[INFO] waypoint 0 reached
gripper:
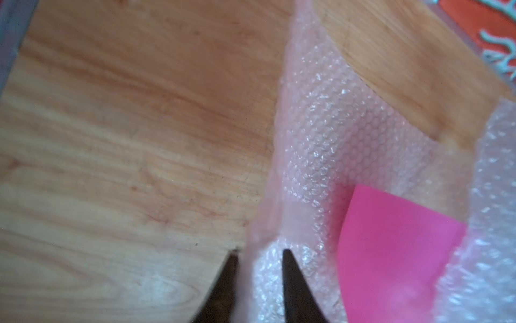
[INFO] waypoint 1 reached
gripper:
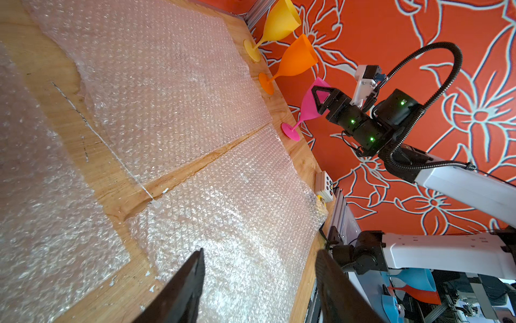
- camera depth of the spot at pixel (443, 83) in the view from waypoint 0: 0.218m
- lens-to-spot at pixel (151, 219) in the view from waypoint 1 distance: 0.232m
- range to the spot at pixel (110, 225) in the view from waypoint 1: 0.202m
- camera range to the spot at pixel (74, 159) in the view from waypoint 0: 0.125m
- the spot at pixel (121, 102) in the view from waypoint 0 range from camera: 0.130m
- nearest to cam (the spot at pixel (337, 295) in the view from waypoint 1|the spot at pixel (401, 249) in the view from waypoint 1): The spot at pixel (337, 295) in the view from waypoint 1
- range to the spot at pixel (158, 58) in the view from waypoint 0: 0.135m
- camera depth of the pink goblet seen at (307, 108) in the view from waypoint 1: 0.528m
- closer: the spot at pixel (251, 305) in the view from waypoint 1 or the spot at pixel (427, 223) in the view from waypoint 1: The spot at pixel (251, 305) in the view from waypoint 1
